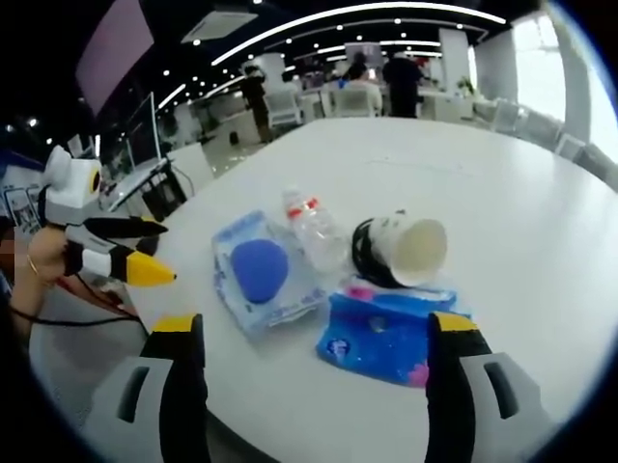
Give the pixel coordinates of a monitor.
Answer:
(145, 130)

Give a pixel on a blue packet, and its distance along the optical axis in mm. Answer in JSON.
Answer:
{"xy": [386, 338], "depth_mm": 156}

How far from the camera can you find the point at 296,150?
2.162ft

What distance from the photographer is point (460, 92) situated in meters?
1.89

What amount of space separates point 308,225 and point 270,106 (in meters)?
2.86

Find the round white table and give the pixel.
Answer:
(502,183)

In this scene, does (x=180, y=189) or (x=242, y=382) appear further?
(x=180, y=189)

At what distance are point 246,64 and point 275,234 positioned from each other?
206.32 inches

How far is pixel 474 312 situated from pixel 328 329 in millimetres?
164

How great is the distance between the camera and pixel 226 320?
0.22 meters

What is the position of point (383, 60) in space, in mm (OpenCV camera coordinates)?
(1081, -2574, 2229)

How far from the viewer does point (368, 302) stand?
0.16 meters

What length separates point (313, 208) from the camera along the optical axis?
27.6 centimetres

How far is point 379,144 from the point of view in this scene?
581 mm

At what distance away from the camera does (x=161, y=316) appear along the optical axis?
22.9 centimetres

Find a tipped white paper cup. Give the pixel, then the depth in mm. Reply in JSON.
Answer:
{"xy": [411, 249], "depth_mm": 180}

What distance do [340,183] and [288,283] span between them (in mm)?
256

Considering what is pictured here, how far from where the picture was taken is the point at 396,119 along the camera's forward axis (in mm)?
854

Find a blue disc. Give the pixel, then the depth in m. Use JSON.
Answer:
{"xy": [261, 270], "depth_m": 0.262}

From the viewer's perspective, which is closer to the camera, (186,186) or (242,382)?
(242,382)

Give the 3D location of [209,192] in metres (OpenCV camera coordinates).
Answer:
(-0.310, -0.104, 0.548)

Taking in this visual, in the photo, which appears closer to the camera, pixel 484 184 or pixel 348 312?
pixel 348 312
